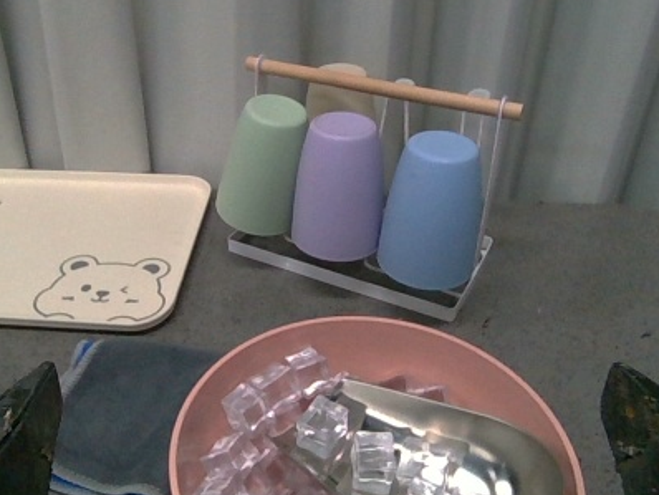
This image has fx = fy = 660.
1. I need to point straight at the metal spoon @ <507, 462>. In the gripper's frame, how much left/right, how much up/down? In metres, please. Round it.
Right by 0.11 m, then down by 0.19 m.
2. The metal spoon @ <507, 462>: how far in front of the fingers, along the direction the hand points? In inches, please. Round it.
About 6 in.
